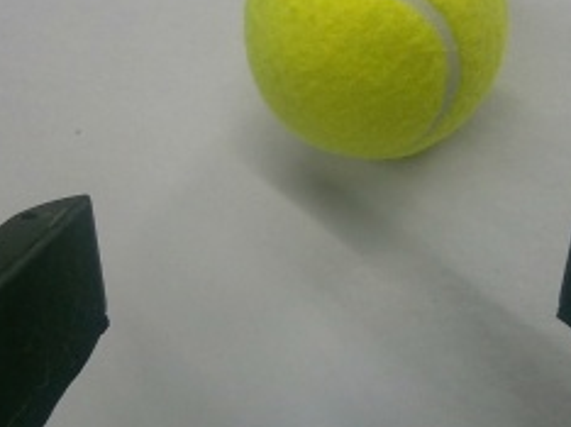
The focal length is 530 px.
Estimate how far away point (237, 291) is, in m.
0.156
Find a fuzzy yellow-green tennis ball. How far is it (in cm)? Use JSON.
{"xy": [377, 40], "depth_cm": 10.8}
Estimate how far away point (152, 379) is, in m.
0.152
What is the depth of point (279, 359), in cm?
14.4
